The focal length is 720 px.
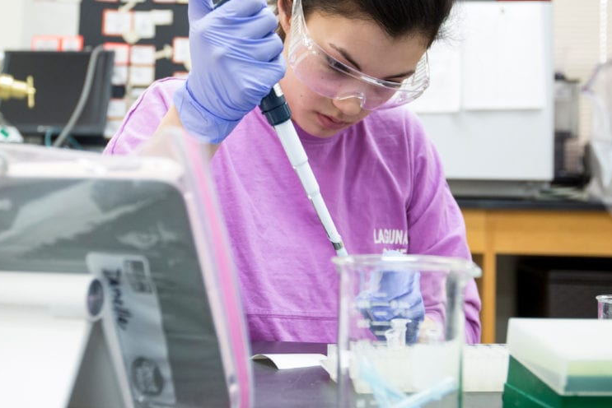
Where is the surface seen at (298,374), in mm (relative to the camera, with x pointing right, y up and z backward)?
(-8, -171, -735)

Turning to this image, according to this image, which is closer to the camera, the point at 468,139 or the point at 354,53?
the point at 354,53

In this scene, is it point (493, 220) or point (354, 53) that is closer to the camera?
point (354, 53)

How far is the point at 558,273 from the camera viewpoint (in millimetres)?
2120

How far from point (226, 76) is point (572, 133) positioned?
1.84 m

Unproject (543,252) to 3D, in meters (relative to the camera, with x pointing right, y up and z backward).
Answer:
(0.66, -0.13, -2.08)

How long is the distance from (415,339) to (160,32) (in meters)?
2.20

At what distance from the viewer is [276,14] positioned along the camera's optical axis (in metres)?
1.19

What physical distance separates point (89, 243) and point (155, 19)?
2.21 m

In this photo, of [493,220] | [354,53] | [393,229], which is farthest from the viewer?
[493,220]

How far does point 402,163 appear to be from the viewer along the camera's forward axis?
50.3 inches

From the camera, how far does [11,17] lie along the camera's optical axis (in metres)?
2.57

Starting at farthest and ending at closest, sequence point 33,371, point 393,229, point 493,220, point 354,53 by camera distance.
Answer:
point 493,220, point 393,229, point 354,53, point 33,371

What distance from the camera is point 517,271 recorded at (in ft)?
8.51

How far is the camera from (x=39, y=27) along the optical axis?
2.55 metres

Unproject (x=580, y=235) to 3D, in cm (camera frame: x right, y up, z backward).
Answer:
(77, -9, -208)

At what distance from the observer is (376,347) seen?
1.90ft

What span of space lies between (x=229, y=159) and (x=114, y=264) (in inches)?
27.0

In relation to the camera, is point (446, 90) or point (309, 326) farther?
point (446, 90)

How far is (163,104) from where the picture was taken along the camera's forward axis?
3.74 feet

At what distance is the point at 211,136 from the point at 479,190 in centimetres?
136

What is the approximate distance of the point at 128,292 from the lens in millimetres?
510

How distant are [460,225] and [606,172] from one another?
1.15m
